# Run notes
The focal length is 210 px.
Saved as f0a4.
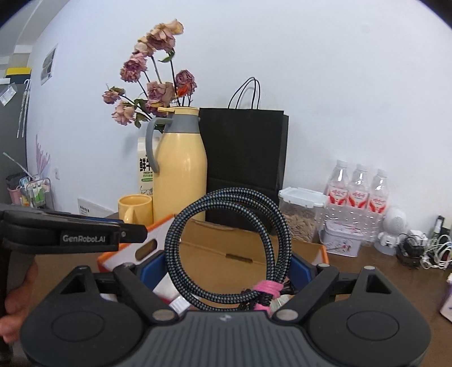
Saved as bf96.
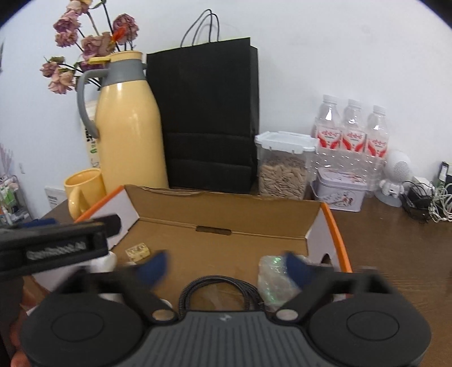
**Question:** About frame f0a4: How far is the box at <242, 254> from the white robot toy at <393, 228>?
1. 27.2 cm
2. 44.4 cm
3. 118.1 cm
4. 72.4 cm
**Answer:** 2

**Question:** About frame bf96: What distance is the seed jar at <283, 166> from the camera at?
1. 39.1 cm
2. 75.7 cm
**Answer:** 1

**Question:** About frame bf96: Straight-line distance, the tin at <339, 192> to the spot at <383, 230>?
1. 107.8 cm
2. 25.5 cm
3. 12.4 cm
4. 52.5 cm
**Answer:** 3

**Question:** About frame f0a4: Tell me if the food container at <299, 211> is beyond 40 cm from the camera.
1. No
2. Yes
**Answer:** 2

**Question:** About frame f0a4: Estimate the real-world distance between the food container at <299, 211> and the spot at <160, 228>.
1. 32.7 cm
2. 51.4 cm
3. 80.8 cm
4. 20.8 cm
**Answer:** 1

